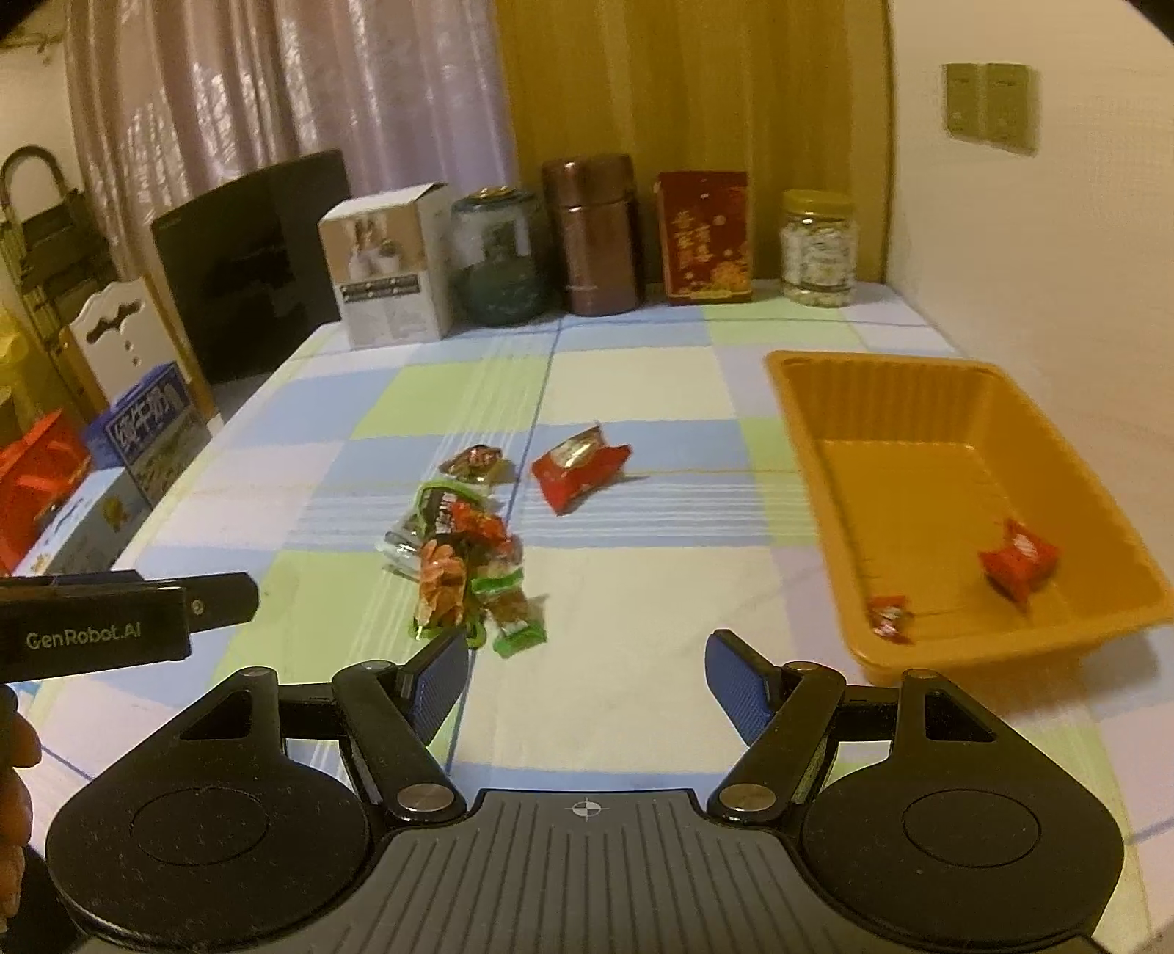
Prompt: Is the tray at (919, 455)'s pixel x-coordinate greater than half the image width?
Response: yes

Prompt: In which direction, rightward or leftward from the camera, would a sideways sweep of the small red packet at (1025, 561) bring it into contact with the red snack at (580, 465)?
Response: leftward

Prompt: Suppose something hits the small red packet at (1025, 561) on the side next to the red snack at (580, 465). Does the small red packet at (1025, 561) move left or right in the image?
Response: right

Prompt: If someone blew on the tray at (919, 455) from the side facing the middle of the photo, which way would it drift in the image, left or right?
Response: right

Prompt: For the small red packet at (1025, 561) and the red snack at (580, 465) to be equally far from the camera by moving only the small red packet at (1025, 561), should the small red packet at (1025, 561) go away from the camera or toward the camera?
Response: away from the camera

